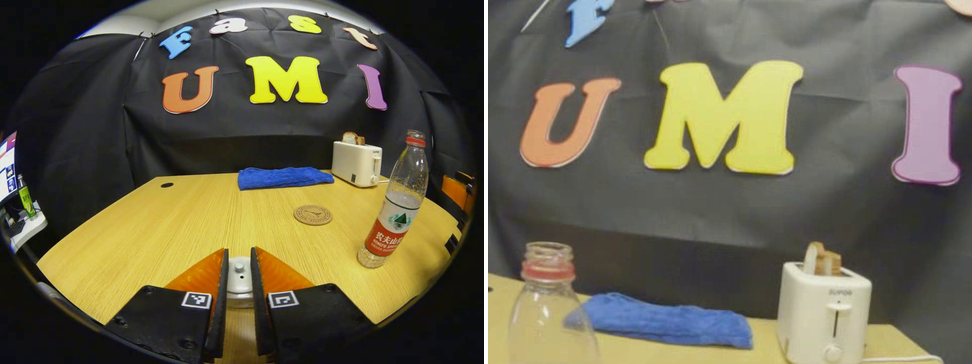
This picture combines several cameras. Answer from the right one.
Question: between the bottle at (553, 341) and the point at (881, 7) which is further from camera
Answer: the point at (881, 7)

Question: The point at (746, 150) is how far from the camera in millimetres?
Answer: 832 millimetres

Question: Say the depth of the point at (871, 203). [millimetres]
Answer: 727 millimetres

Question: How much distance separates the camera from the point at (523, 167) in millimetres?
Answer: 881 millimetres

